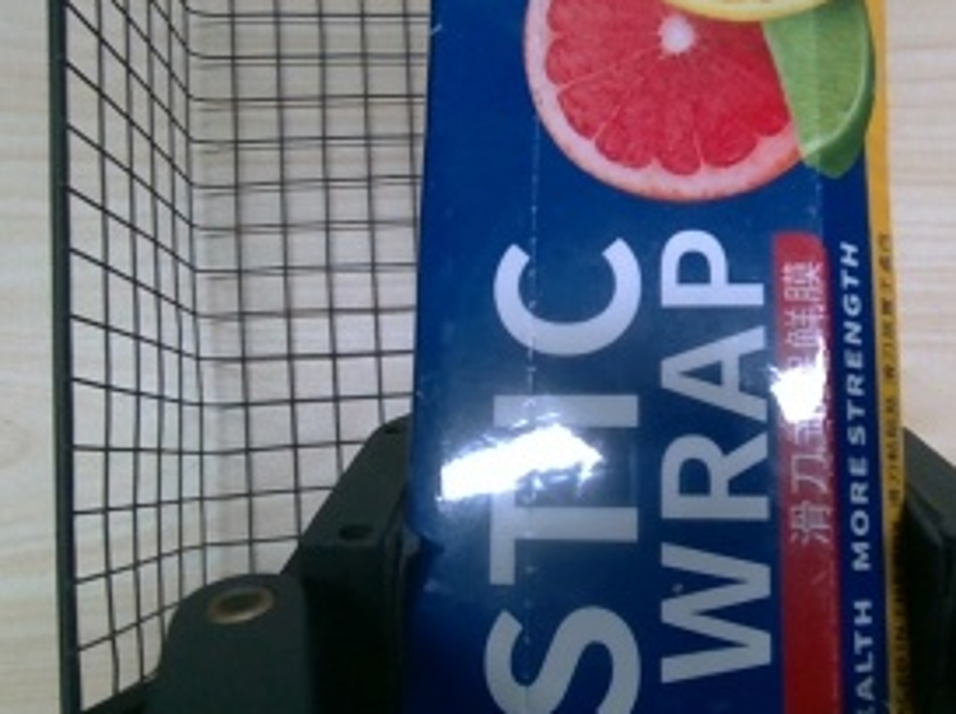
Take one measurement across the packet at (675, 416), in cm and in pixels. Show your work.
True size: about 5.0 cm
Edge pixels: (414, 416), (898, 416)
Size in pixels = 898 - 414 = 484 px
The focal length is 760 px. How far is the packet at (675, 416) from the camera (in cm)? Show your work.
Distance from the camera = focal length * true size / size in pixels = 760 * 5.0 / 484 = 7.9 cm
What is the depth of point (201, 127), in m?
0.22
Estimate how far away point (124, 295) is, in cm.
21.5
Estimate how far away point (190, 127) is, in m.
0.22
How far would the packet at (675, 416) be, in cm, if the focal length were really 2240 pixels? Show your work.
Distance from the camera = focal length * true size / size in pixels = 2240 * 5.0 / 484 = 23.1 cm
